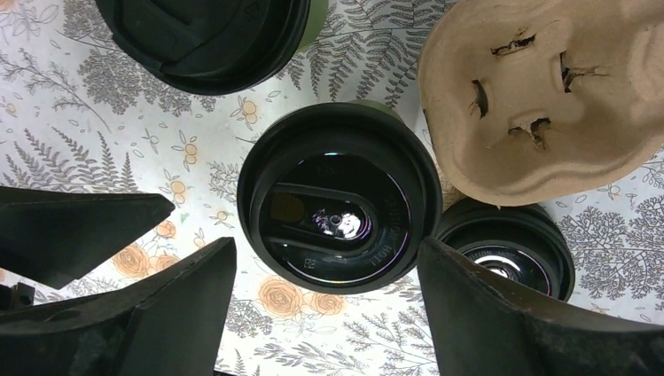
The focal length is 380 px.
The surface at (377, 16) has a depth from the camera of 238 millimetres.
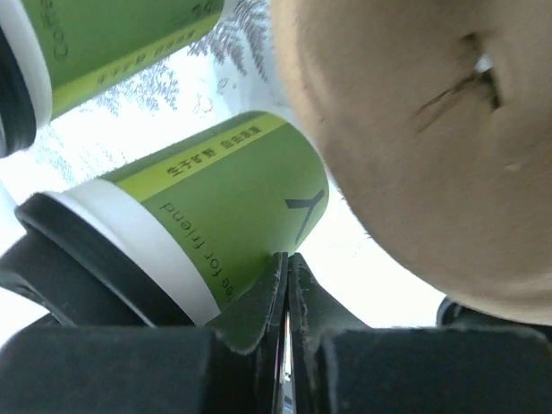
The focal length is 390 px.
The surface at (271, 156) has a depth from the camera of 145 millimetres.
